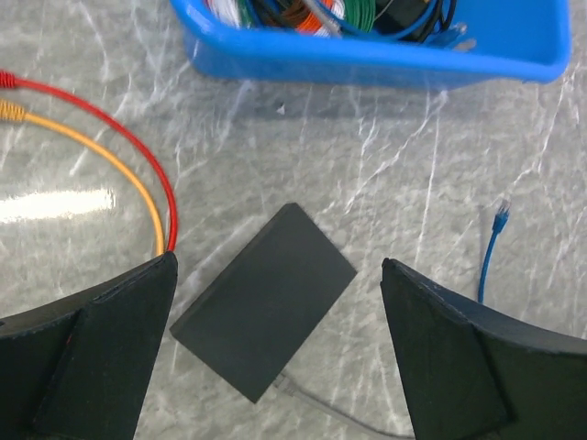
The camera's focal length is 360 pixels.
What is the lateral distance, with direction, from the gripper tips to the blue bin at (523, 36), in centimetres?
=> 25.2 to the right
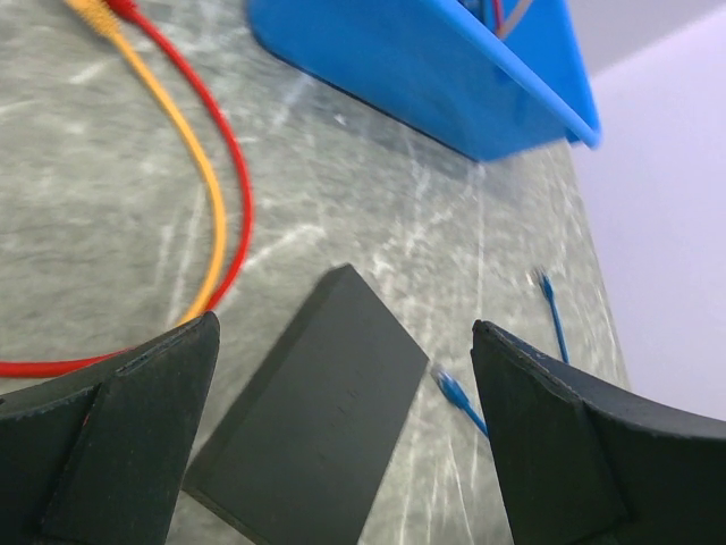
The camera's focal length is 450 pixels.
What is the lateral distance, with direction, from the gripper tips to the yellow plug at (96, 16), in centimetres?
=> 13.3 to the left
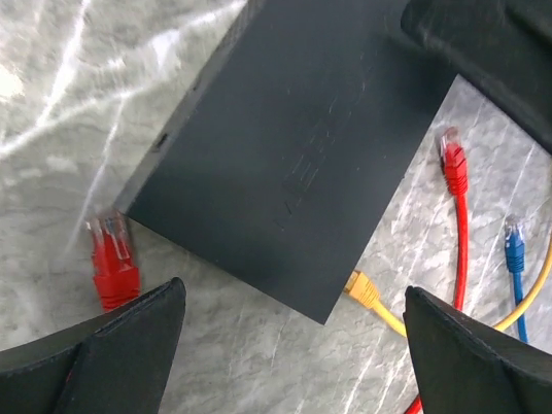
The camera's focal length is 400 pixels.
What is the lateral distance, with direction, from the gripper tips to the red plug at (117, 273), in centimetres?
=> 6.3 to the left
